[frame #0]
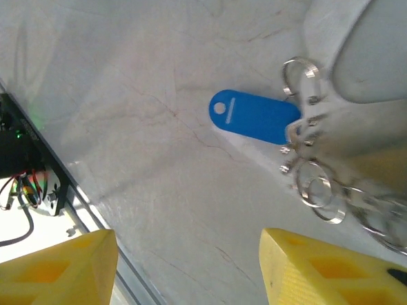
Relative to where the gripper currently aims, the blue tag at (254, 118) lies 3.5cm to the right and 2.2cm up.
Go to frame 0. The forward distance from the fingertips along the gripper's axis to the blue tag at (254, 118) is 6.2cm.
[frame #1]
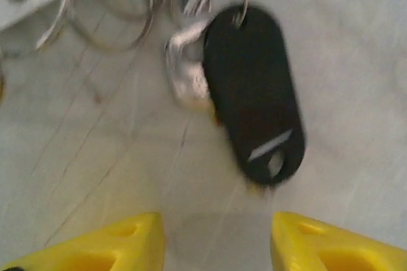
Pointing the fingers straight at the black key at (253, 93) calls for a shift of 0.9cm to the right and 3.5cm up.
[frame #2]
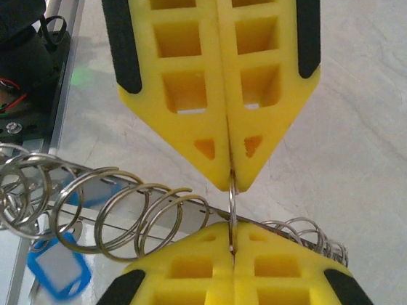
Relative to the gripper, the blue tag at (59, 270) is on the left.
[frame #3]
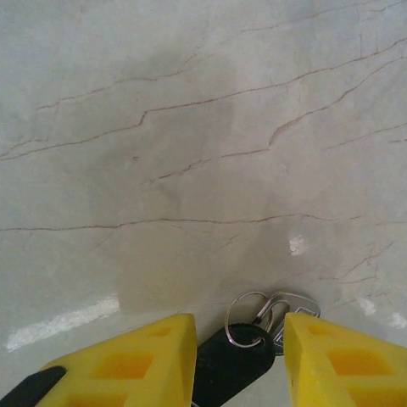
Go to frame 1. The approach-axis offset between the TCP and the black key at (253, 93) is 1.1cm.
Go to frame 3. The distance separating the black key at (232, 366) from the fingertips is 1.7cm.
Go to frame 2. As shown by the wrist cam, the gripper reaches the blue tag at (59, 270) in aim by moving down.
